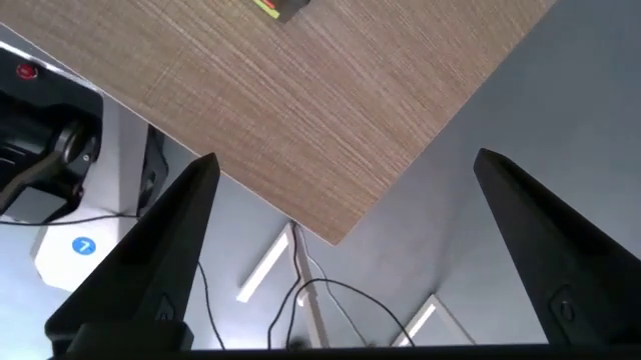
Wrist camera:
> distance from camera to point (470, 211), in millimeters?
The camera is 1221 millimeters from point (470, 211).
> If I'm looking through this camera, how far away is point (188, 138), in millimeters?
Its depth is about 237 millimeters.
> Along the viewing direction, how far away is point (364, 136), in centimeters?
Its depth is about 26.4 centimeters.
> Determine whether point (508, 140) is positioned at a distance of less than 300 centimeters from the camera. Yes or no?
yes
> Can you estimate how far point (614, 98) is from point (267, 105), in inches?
That's roughly 57.8 inches.
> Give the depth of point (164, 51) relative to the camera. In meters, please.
Its depth is about 0.215 meters.
